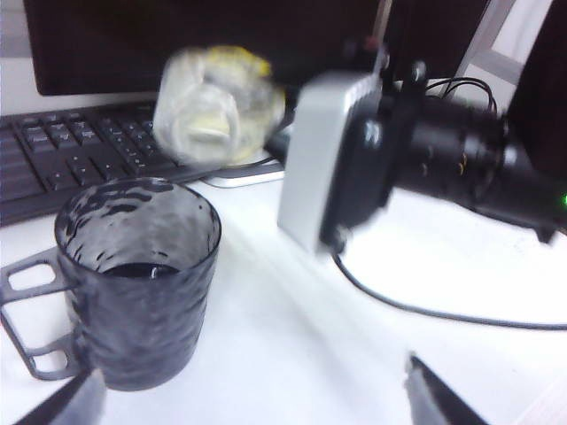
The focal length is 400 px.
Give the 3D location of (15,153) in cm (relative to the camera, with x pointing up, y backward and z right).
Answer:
(4.8, -32.2, -22.0)

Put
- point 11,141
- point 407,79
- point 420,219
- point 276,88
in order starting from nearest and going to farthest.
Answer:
point 407,79, point 276,88, point 11,141, point 420,219

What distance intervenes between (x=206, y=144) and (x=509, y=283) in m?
0.33

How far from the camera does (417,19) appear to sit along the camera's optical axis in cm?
47.4

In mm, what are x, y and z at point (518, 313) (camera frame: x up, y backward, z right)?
(-89, -360, 203)

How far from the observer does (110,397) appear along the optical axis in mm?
222

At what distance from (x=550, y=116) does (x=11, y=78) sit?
41.2 centimetres

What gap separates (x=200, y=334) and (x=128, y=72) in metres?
0.21

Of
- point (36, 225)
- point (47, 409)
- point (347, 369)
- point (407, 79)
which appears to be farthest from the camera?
point (36, 225)

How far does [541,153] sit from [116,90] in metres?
0.30

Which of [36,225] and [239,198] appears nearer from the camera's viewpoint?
[36,225]

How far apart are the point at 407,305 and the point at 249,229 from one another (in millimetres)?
149

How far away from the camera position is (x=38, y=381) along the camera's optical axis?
21.9cm

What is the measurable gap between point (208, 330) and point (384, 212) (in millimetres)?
242

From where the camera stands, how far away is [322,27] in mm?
403

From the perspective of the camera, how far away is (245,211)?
1.240 feet

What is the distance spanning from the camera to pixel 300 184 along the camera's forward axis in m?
0.16

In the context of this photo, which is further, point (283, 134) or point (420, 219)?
point (420, 219)

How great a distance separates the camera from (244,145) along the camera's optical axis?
0.21 meters

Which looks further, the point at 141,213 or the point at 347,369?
the point at 347,369

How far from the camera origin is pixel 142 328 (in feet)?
0.63

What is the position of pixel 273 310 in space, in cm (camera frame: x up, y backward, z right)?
(-7.1, -29.5, -1.3)

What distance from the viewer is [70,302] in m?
0.19
